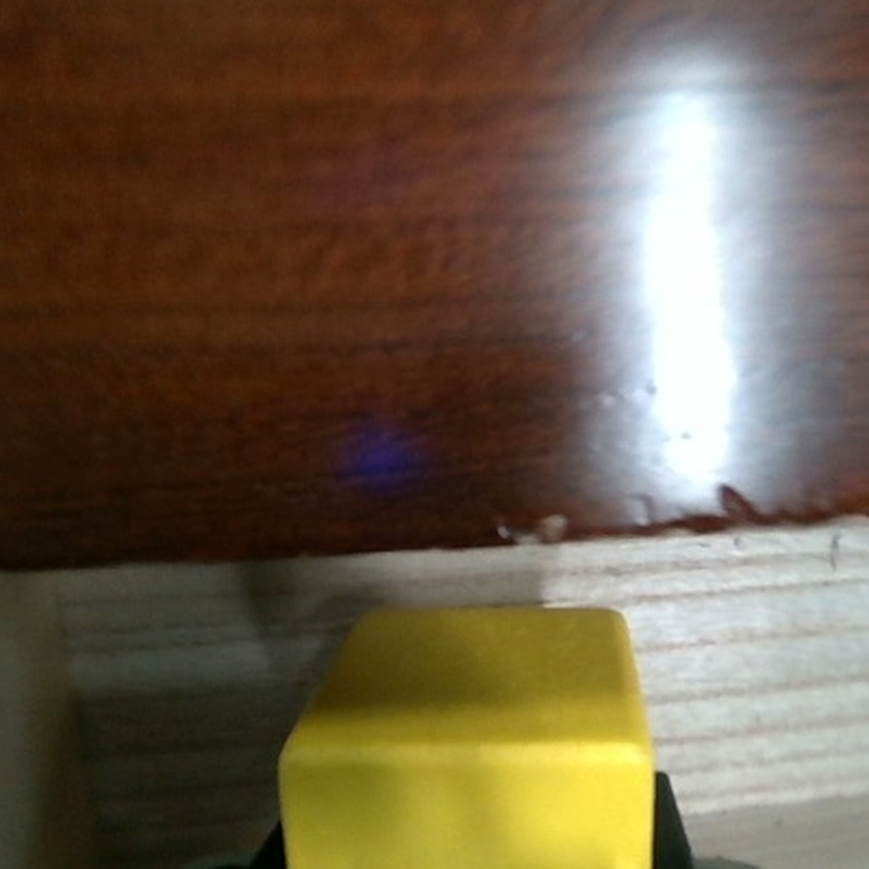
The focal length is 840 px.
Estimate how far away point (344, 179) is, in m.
0.087
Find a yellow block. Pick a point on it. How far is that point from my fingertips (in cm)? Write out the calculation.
Where the fingertips would meet: pixel (495, 817), depth ≈ 16.4 cm
Yellow block: pixel (466, 767), depth ≈ 11.3 cm
Ahead = object depth − fingertip depth = 11.3 − 16.4 = -5.1 cm
Right of the fingertips ≈ -0.1 cm
Down from the fingertips ≈ -2.5 cm
Total distance = √(ahead² + right² + down²) = √((-5.1)² + (-0.1)² + (-2.5)²) = 5.7 cm
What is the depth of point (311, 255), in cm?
8.8
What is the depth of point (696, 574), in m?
0.192
